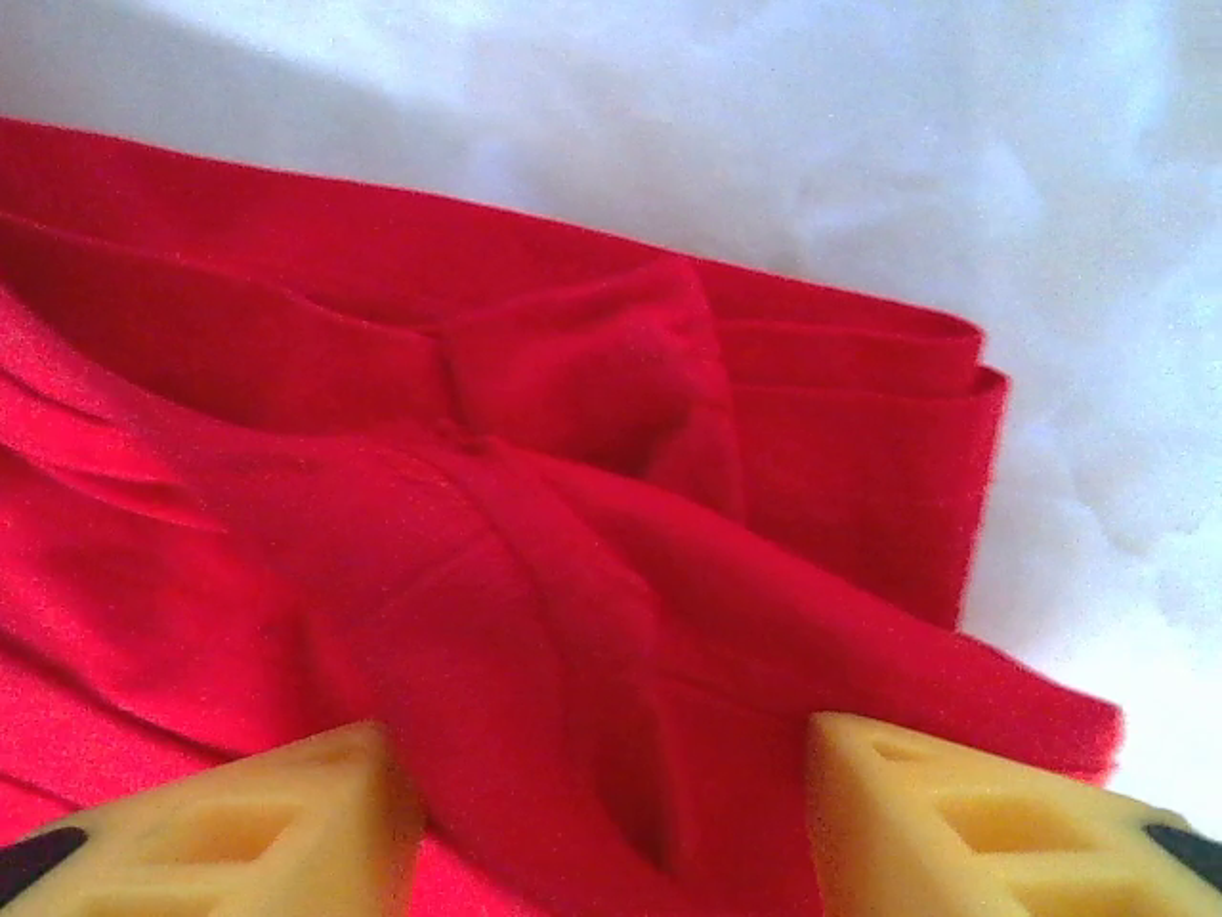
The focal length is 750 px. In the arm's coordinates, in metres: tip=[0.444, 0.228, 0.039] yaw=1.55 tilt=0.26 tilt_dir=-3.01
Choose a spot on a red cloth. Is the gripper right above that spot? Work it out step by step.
Red cloth: at (587, 507)
Going straight down, the gripper lands at: (617, 740)
Offset right in the image: about -0.004 m
Offset up in the image: about 0.029 m
Image right, in the arm's axes = (cos(yaw), sin(yaw)) = (cos(1.55), sin(1.55)) = (0.021, 1.000)
Image up, in the arm's axes = (-sin(yaw), cos(yaw)) = (-1.000, 0.021)
Move = offset right * image right + offset up * image up = -0.004 * (0.021, 1.000) + 0.029 * (-1.000, 0.021) = (-0.029, -0.003) m
Target = tip + move = (0.444, 0.228) + (-0.029, -0.003) = (0.415, 0.225) m
Distance to move = sqrt((-0.029)^2 + (-0.003)^2) = 0.029 m
Lined up (within 0.02 m)? 0.029 >= 0.02, so no
